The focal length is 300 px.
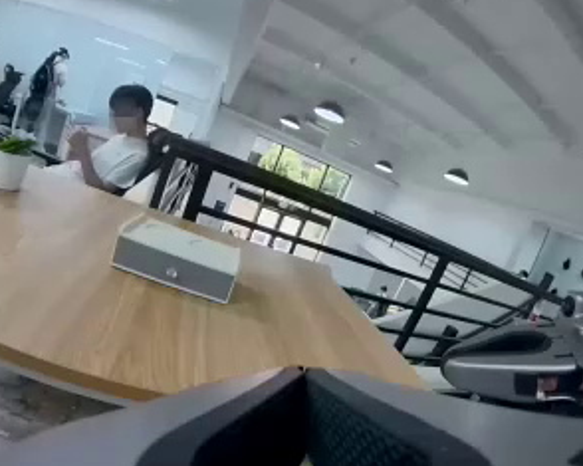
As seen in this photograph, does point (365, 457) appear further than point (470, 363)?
No

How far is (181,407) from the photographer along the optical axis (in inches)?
3.20

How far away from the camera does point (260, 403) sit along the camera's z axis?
0.089 m

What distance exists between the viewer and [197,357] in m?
0.424

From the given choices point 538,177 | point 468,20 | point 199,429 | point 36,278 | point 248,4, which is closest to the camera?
point 199,429

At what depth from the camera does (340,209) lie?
4.509 feet

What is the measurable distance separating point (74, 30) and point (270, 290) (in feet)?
19.512

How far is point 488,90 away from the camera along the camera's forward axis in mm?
4115

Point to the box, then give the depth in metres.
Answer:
[175,256], 0.571 metres

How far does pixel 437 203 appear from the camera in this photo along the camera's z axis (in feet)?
21.533

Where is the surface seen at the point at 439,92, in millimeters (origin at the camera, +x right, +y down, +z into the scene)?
(2655, -2551, 4743)

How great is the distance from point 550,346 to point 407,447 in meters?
0.205

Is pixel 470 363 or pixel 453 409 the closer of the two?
pixel 453 409

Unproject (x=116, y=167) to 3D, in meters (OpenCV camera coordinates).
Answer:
(-0.854, -0.313, 1.330)

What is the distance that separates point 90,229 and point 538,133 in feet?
21.667

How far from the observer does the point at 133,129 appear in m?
1.386

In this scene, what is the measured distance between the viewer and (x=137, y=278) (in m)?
0.565

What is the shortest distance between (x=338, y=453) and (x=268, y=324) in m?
0.536
